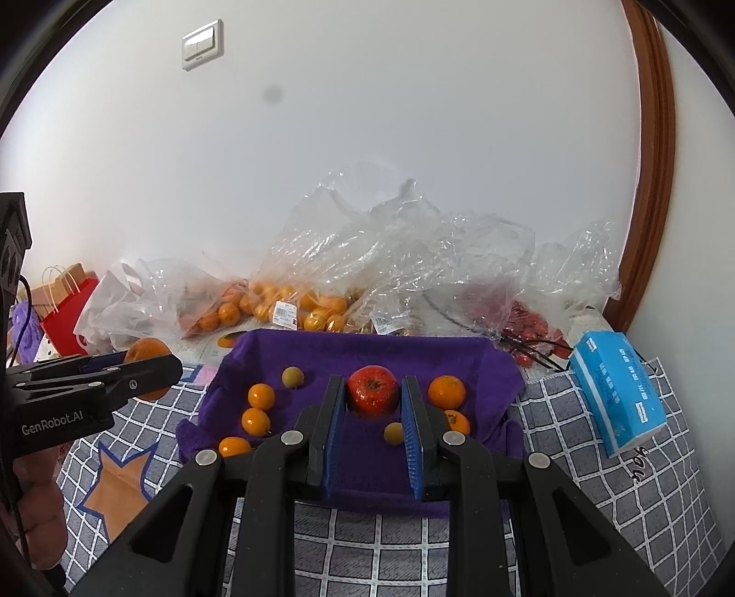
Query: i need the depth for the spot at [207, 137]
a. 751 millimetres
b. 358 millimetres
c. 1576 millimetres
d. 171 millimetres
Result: b.
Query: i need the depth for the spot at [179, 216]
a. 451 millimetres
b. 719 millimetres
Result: a.
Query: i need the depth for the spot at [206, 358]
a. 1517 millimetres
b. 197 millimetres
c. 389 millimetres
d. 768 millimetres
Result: c.
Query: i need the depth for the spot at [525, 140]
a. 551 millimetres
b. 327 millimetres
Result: b.
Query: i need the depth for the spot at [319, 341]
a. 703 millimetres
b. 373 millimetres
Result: b.
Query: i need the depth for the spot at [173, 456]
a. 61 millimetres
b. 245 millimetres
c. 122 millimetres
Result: b.
